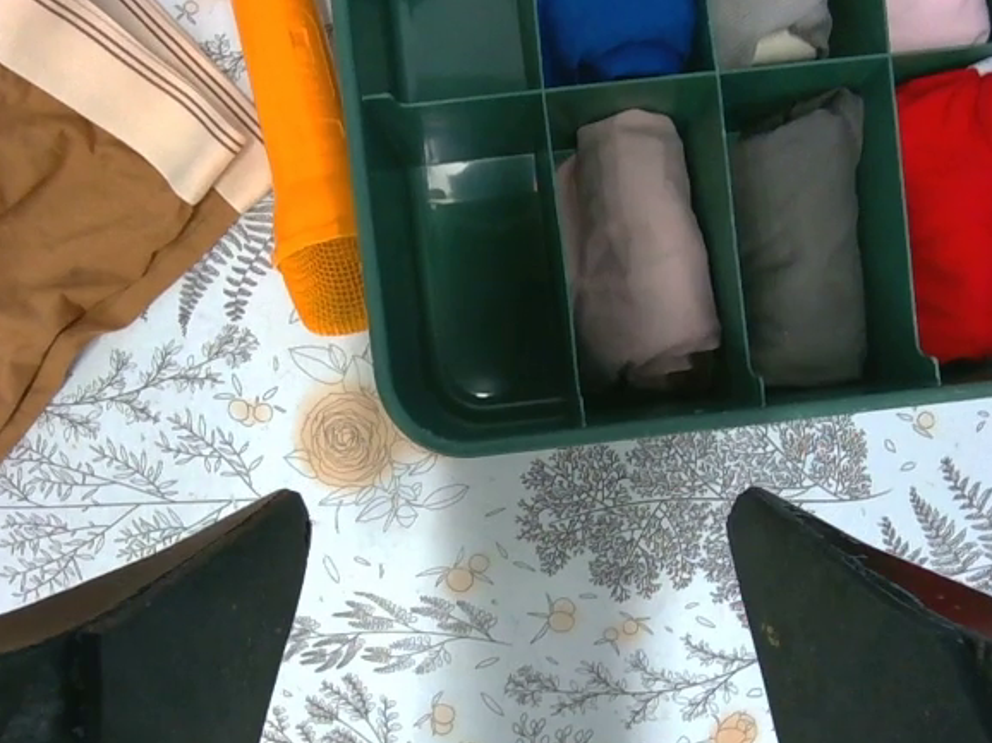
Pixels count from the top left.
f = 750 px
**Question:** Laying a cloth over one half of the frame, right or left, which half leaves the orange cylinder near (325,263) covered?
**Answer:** left

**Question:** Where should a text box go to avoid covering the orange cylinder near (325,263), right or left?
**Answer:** right

